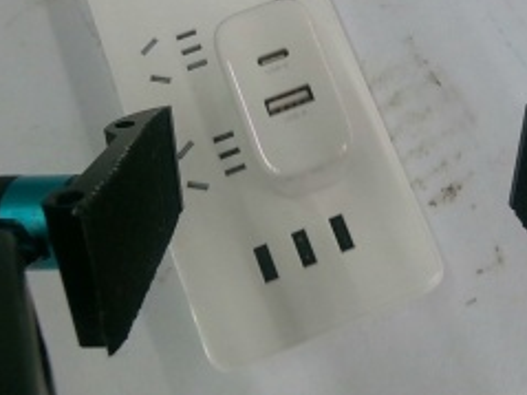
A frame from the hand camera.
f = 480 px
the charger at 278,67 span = 6.8 centimetres
